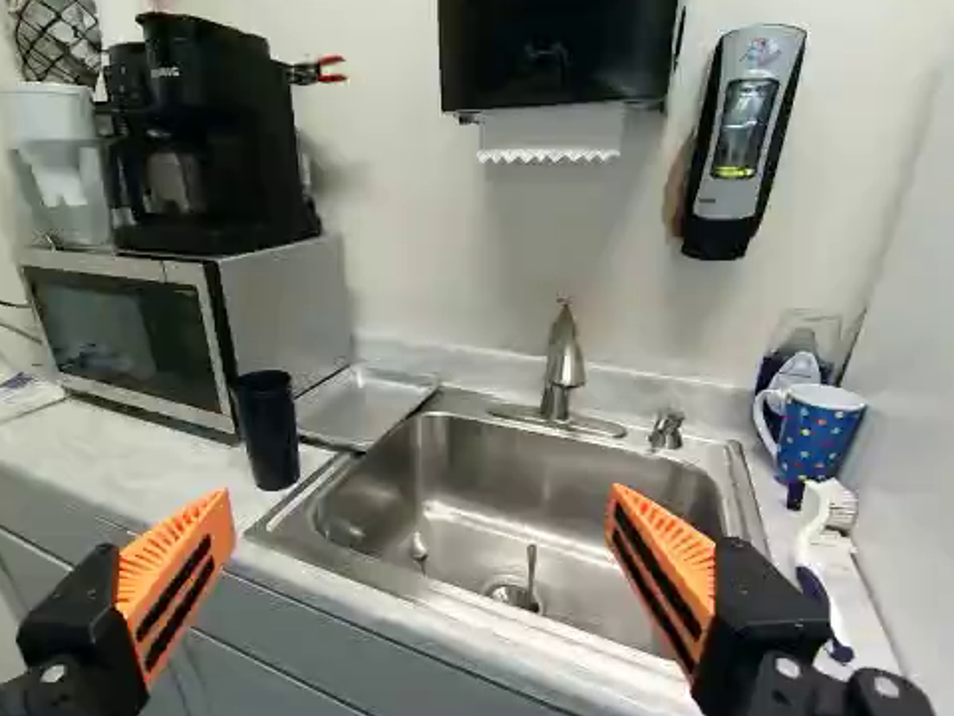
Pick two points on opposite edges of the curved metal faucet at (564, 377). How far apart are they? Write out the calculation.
True span: about 17.9 cm
Edge pixels: (559, 420), (572, 317)
Span in the image = sqrt((572 - 559)^2 + (420 - 317)^2) = 104 px
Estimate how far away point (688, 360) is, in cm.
81.5
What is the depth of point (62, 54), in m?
0.869
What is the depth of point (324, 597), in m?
0.524
